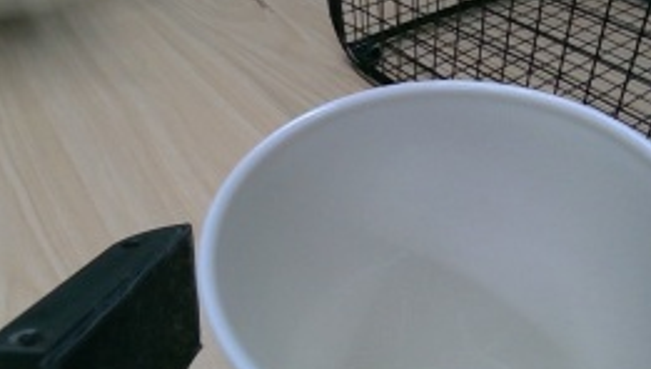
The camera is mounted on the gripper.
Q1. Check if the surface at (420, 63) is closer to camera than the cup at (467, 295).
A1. No.

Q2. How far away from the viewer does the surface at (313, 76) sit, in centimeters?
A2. Approximately 31.5 centimeters.

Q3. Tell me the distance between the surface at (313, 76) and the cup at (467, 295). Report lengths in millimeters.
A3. I'd say 209 millimeters.

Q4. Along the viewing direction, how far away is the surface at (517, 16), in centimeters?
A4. It's 34.8 centimeters away.

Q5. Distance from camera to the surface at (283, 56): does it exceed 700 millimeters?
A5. No.

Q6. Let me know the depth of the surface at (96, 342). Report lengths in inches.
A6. I'd estimate 2.6 inches.

